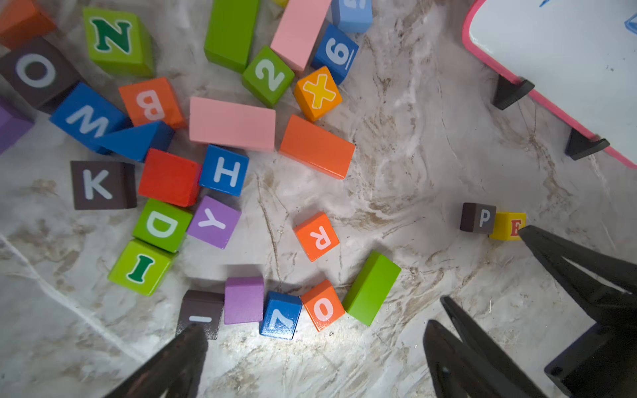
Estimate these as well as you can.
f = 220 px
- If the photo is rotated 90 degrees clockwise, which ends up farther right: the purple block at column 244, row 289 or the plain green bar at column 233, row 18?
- The plain green bar.
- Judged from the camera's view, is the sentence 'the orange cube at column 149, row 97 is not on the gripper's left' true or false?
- False.
